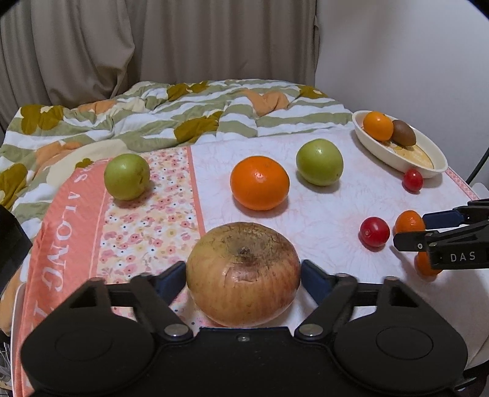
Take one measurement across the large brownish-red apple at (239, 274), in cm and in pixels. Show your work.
Real span: about 6.6 cm
Edge pixels: (186, 274), (300, 274)
Span in the image = 300 - 186 = 114 px
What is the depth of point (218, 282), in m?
0.114
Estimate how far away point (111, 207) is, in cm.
22.9
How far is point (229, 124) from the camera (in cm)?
63.9
